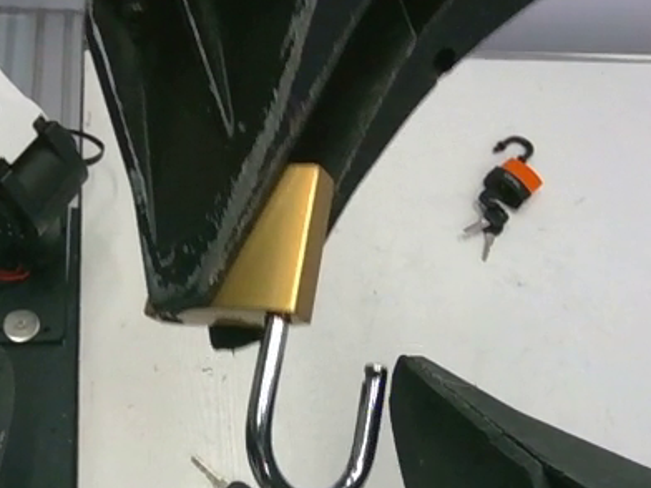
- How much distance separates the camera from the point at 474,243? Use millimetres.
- about 740 millimetres
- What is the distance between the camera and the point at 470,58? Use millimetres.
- about 875 millimetres
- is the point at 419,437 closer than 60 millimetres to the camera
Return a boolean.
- false
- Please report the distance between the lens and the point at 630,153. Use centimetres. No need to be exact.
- about 85 centimetres
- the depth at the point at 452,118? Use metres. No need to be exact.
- about 0.82 metres
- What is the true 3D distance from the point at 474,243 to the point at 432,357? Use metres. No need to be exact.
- about 0.14 metres
